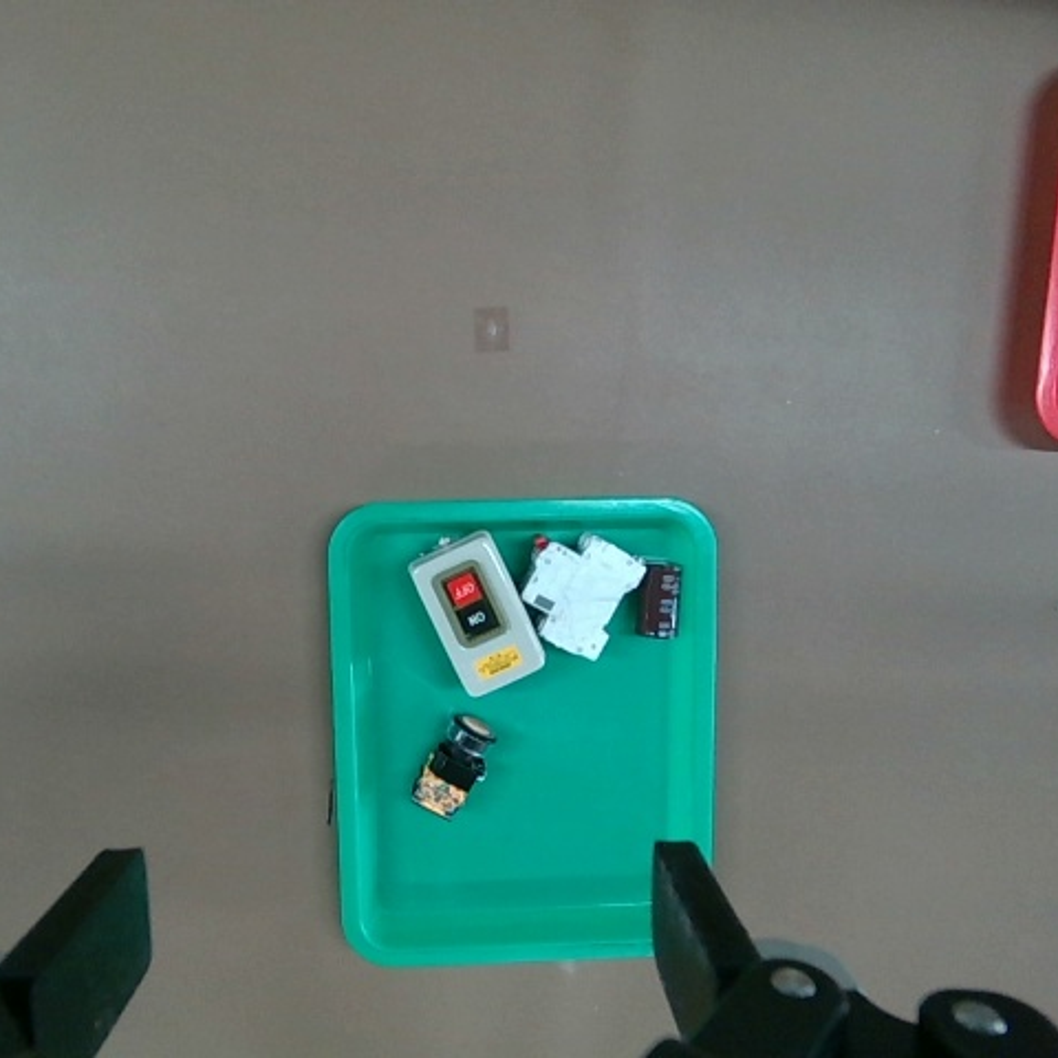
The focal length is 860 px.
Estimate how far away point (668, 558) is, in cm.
59.8
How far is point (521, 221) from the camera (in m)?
0.578
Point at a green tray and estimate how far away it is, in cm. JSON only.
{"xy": [627, 884], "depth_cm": 63.3}
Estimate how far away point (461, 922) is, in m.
0.623
